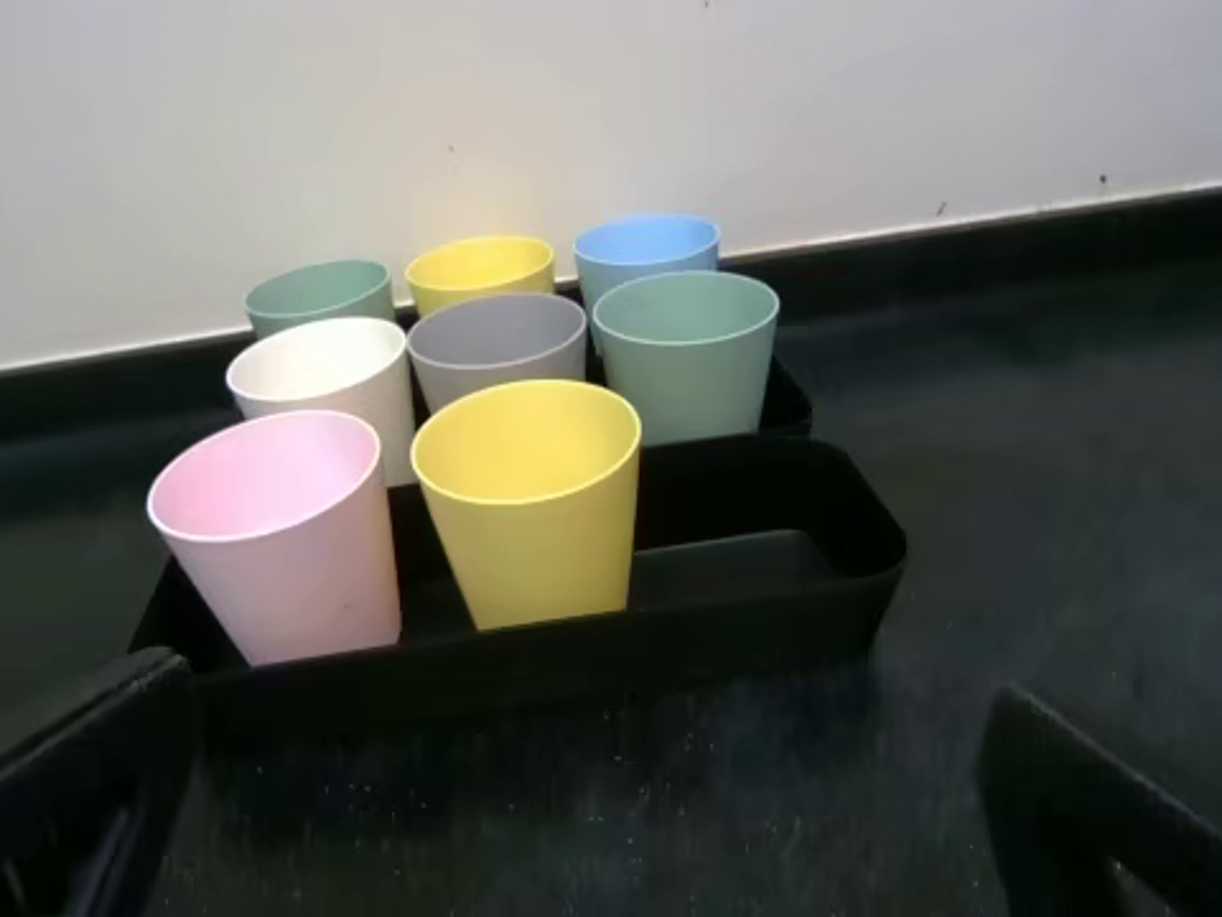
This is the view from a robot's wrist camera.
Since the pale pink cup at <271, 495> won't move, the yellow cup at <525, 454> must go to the left in the image to meet it.
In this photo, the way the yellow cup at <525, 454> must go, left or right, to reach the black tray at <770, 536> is right.
